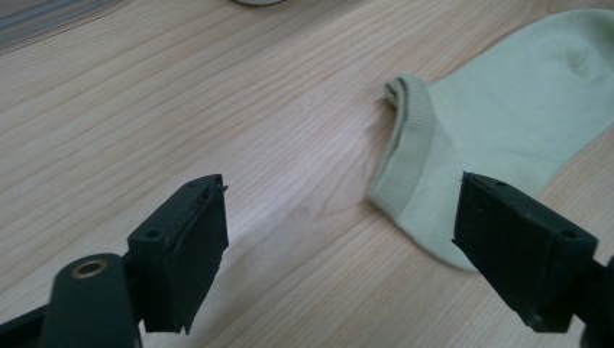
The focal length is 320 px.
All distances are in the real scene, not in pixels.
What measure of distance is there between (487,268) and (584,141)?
0.153m

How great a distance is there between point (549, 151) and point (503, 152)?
1.13 inches

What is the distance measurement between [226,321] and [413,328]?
0.077 m

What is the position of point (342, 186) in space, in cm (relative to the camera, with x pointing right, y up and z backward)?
(1.7, -0.6, -15.2)

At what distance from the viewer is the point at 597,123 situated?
0.614ft

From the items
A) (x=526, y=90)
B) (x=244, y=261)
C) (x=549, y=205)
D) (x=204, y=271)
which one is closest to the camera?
(x=204, y=271)

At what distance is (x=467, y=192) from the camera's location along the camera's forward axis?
91 mm

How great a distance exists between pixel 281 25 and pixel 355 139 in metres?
0.085

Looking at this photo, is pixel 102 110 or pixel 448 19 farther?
pixel 448 19

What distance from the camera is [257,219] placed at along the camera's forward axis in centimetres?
14.1

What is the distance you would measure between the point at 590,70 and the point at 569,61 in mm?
14

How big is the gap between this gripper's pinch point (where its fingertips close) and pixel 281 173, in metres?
0.044

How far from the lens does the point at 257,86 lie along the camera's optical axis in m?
0.168

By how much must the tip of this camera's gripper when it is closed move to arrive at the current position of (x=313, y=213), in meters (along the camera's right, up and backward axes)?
(-0.007, -0.011, -0.032)

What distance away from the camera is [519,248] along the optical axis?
73mm

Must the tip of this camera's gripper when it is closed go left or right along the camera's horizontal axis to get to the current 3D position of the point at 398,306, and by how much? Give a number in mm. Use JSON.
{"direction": "right", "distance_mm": 30}

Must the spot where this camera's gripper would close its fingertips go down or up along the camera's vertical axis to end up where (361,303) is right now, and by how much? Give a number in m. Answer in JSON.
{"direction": "down", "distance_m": 0.047}

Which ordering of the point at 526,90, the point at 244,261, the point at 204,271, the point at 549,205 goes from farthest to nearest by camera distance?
the point at 526,90
the point at 549,205
the point at 244,261
the point at 204,271

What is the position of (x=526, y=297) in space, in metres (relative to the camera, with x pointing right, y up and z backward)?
(0.050, -0.028, -0.071)

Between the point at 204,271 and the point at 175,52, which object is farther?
the point at 175,52

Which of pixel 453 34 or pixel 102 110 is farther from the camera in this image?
pixel 453 34

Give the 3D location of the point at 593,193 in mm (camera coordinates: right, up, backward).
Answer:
(154, -10, -168)

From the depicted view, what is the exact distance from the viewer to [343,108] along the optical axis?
17.0 cm

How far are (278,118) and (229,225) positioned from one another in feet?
0.196

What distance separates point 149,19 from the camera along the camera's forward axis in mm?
176

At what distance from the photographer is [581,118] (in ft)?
0.612

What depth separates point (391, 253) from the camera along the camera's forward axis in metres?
0.143
